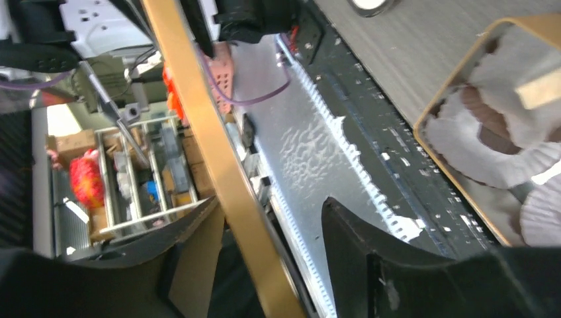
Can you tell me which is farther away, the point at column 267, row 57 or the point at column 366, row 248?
The point at column 267, row 57.

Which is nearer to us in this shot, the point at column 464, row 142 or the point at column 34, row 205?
The point at column 464, row 142.

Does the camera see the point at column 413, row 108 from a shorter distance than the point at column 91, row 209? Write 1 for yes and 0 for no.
1

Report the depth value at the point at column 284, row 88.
Roughly 611 millimetres.

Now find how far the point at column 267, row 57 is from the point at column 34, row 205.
Roughly 4383 millimetres.

